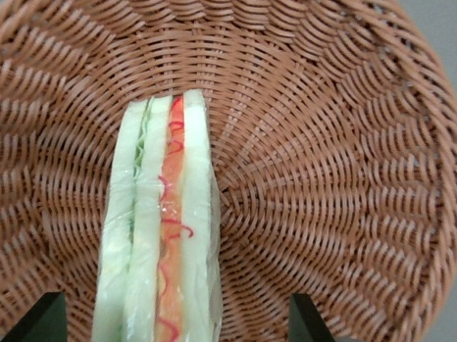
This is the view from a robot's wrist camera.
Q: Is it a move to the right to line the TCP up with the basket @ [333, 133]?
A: yes
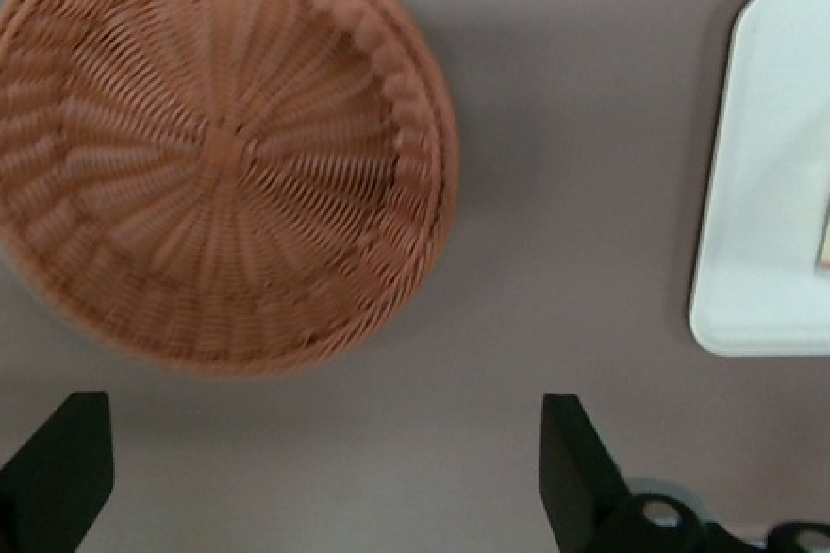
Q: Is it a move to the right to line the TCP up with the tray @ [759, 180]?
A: yes
